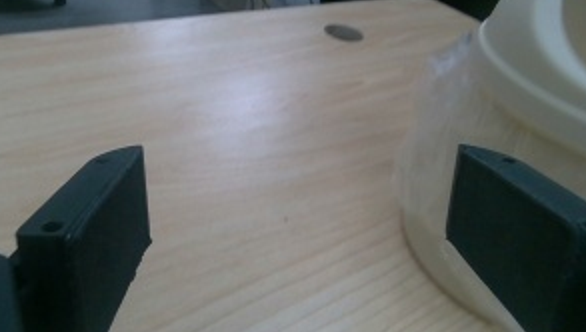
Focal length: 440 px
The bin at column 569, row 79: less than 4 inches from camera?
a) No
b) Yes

a

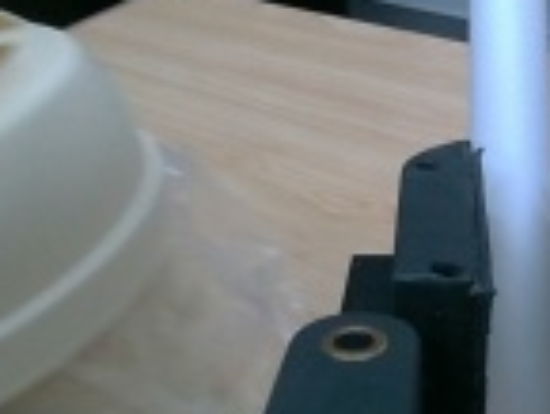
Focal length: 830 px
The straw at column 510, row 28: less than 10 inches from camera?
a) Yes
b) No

a

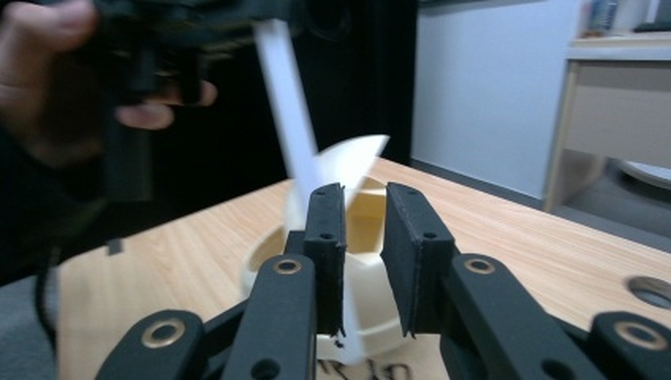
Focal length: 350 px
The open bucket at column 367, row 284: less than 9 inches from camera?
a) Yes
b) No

a

